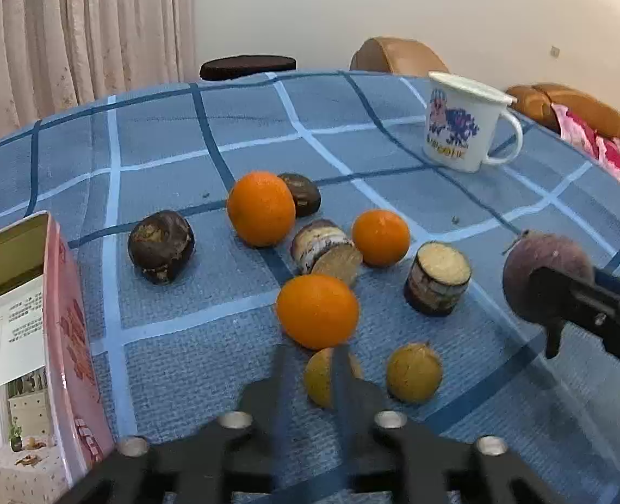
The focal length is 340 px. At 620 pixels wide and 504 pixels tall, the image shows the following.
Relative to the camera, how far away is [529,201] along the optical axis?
300 mm

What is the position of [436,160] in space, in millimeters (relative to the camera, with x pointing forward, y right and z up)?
(352, 144, 105)

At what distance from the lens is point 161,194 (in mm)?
263

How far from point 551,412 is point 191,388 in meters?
0.186

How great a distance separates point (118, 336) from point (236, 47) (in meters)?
2.595

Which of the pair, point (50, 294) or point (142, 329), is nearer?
point (50, 294)

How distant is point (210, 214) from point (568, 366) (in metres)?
0.269

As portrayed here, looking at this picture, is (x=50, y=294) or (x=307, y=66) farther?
(x=307, y=66)

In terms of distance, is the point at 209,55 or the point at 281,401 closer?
the point at 281,401

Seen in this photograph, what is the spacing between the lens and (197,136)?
1.107ft

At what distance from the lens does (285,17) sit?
2017 mm

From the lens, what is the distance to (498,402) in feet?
0.452

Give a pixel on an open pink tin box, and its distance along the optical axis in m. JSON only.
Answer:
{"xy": [67, 330], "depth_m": 0.121}

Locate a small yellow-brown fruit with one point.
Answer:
(323, 379)

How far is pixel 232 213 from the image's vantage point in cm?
20.4

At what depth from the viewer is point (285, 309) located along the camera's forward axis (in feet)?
0.498

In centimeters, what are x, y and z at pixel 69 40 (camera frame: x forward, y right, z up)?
(91.5, -100.1, 91.2)

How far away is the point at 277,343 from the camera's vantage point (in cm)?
16.3

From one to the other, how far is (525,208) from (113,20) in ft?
6.044
